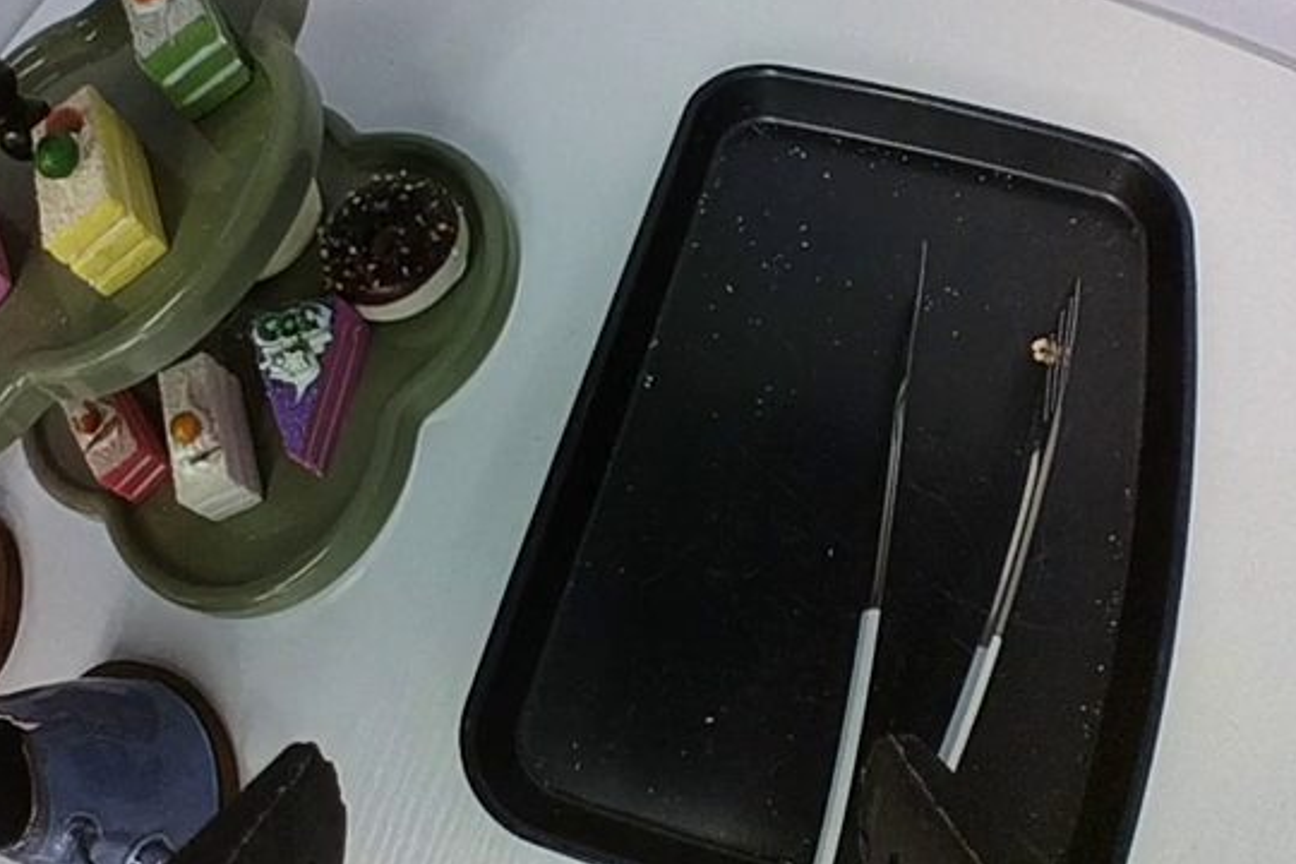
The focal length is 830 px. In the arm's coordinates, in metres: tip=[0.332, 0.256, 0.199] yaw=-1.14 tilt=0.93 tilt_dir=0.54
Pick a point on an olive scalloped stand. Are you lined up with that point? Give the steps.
Olive scalloped stand: at (241, 574)
Going straight down, the gripper lands at: (690, 763)
Error right in the image ≈ -0.183 m
Error up in the image ≈ 0.073 m
Image right, in the arm's axes = (cos(yaw), sin(yaw)) = (cos(-1.14), sin(-1.14)) = (0.418, -0.909)
Image up, in the arm's axes = (-sin(yaw), cos(yaw)) = (0.909, 0.418)
Move = error right × image right + error up × image up = -0.183 × (0.418, -0.909) + 0.073 × (0.909, 0.418) = (-0.010, 0.197) m
New position = tip + move = (0.332, 0.256) + (-0.010, 0.197) = (0.322, 0.453) m
Length of the move = √((-0.010)² + 0.197²) = 0.197 m
Lined up (within 0.02 m)? 0.197 ≥ 0.02, so no
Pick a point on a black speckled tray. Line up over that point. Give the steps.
Black speckled tray: at (745, 514)
Going straight down, the gripper lands at: (690, 763)
Error right in the image ≈ 0.025 m
Error up in the image ≈ 0.092 m
Image right, in the arm's axes = (cos(yaw), sin(yaw)) = (cos(-1.14), sin(-1.14)) = (0.418, -0.909)
Image up, in the arm's axes = (-sin(yaw), cos(yaw)) = (0.909, 0.418)
Move = error right × image right + error up × image up = 0.025 × (0.418, -0.909) + 0.092 × (0.909, 0.418) = (0.094, 0.016) m
New position = tip + move = (0.332, 0.256) + (0.094, 0.016) = (0.426, 0.272) m
Length of the move = √(0.094² + 0.016²) = 0.095 m
Lined up before the move (within 0.02 m)? 0.095 ≥ 0.02, so no
